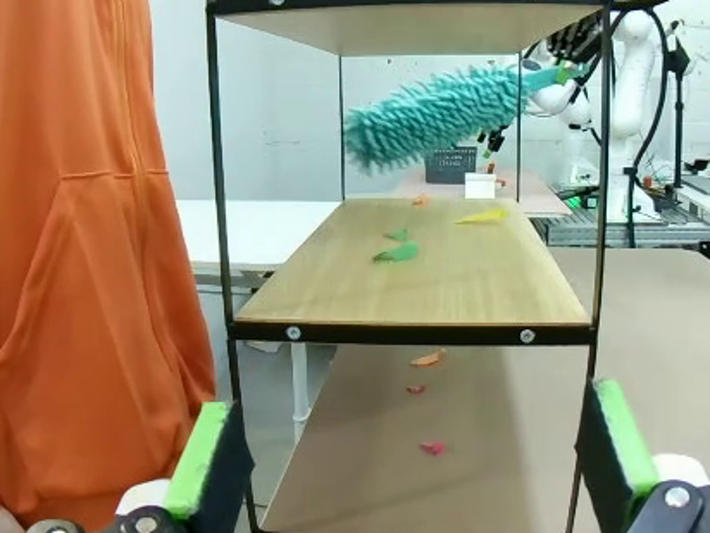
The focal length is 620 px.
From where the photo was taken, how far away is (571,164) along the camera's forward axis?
9.139 ft

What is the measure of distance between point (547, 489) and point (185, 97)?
225.9 cm

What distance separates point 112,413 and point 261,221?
37.93 inches

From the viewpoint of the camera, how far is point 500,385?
1.951ft

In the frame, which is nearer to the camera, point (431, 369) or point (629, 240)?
point (431, 369)

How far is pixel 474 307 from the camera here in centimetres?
34.7

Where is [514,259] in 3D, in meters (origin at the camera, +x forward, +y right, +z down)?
(0.435, 0.114, -0.004)

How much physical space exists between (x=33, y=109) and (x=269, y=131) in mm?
3280

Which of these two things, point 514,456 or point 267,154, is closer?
point 514,456

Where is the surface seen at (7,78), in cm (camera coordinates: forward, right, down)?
(38.3, -24.9, -13.1)

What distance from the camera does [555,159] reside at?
2897mm

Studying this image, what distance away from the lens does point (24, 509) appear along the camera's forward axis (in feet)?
1.39

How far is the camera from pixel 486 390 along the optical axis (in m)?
0.59

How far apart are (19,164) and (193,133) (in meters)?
2.17

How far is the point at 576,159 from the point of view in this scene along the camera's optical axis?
2755mm

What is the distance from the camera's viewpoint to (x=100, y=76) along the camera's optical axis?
0.48 metres

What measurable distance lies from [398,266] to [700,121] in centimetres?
360.4

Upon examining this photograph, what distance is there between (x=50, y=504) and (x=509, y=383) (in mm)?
439

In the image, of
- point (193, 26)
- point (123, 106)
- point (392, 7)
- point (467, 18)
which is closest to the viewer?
point (392, 7)

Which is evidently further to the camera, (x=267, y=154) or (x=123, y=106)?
(x=267, y=154)

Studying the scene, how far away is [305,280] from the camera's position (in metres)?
0.40

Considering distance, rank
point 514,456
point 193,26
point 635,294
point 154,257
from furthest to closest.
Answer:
point 193,26, point 635,294, point 154,257, point 514,456

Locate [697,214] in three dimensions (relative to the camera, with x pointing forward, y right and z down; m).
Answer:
(2.021, 1.241, -0.179)
